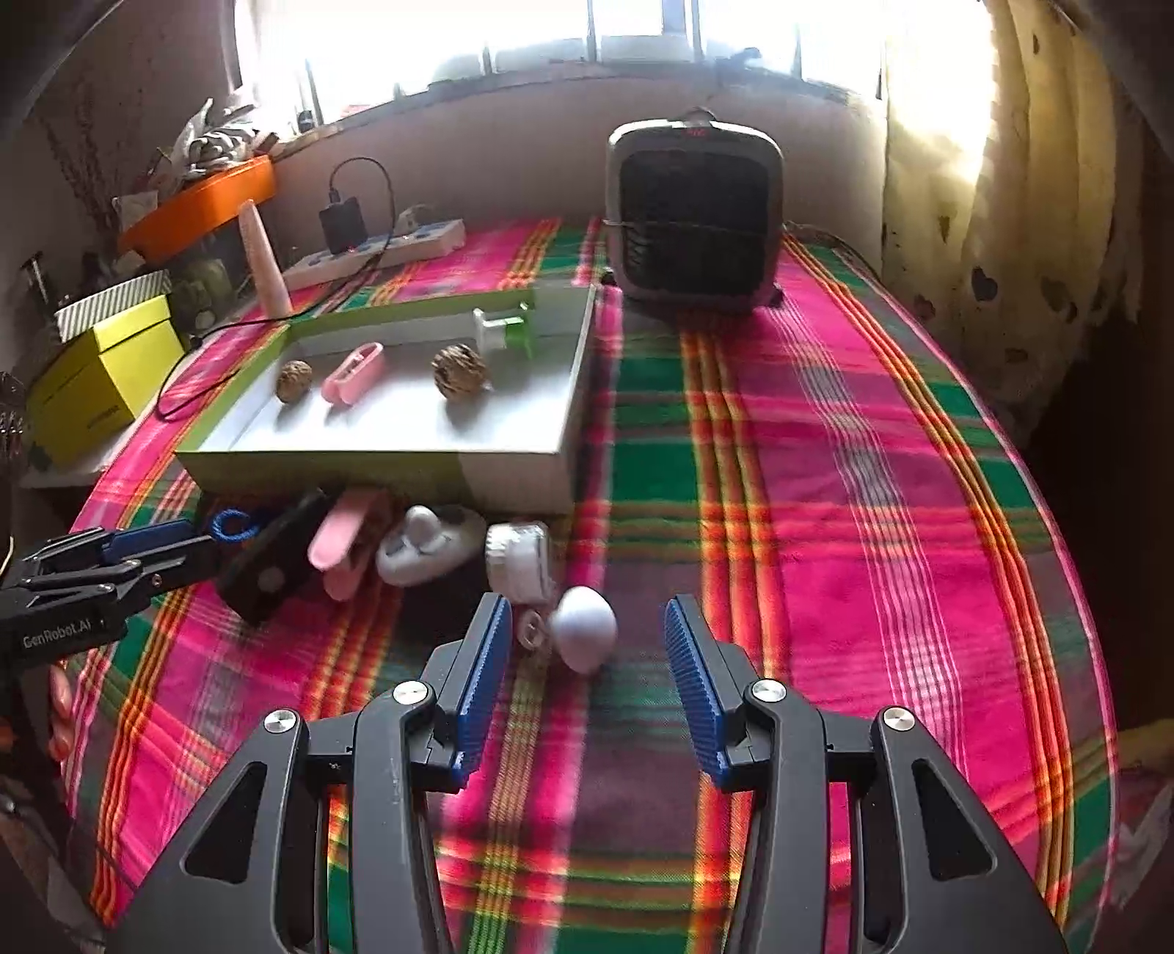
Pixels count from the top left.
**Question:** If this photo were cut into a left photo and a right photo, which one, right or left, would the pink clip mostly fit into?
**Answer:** left

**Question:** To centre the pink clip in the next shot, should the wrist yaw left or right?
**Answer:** left

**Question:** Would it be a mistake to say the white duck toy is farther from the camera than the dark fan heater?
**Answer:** yes

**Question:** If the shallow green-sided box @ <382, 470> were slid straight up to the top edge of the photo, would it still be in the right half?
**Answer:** no

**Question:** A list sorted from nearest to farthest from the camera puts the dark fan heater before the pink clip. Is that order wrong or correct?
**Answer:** wrong

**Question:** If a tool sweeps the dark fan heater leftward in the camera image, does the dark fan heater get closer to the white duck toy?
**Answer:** yes

